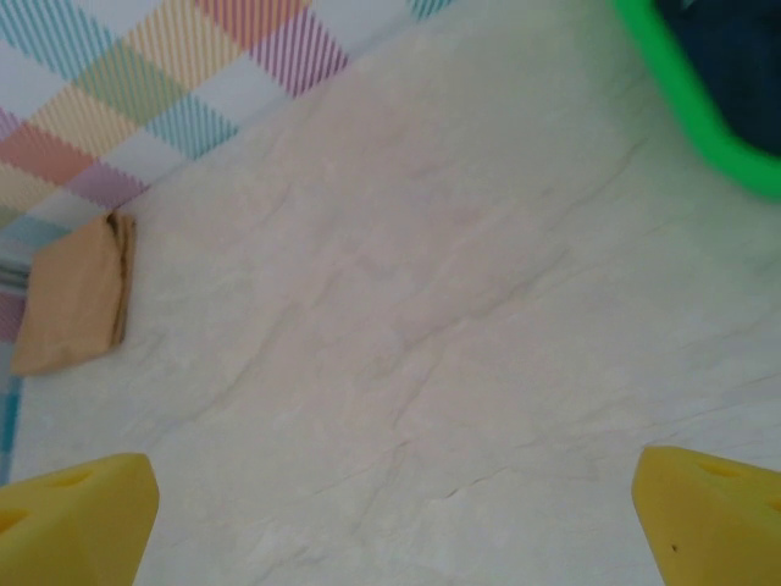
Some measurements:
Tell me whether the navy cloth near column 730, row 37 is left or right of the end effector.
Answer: right
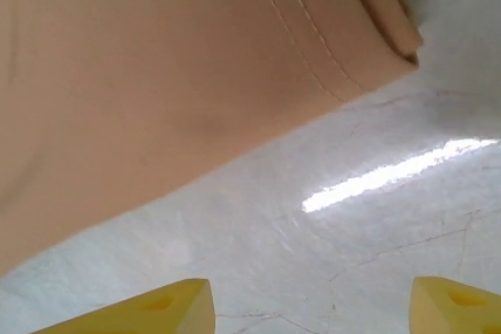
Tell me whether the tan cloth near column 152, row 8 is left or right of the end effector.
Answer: left
